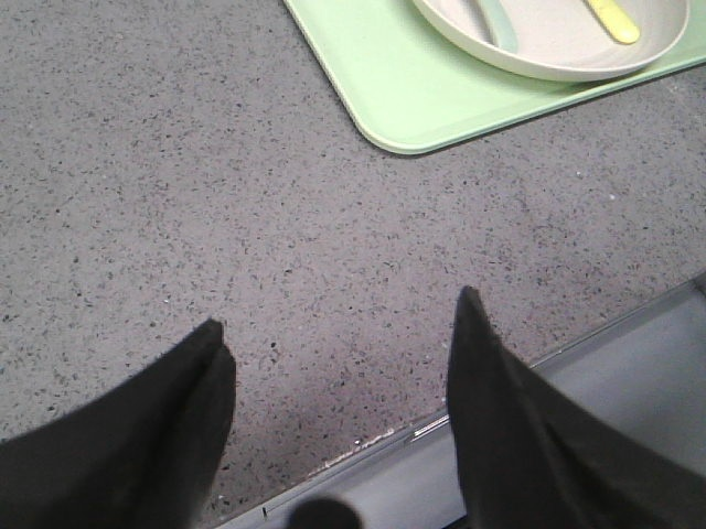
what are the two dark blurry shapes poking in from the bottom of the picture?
they look like the fingers of the gripper.

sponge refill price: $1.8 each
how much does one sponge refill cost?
$1.8

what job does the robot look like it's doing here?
probably handling tableware

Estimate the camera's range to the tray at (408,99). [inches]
Depth: 14.3 in.

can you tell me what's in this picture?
a gripper is over a speckled grey counter, with a pale round dish holding a couple of utensil-like things on a light green tray or board near the top right.

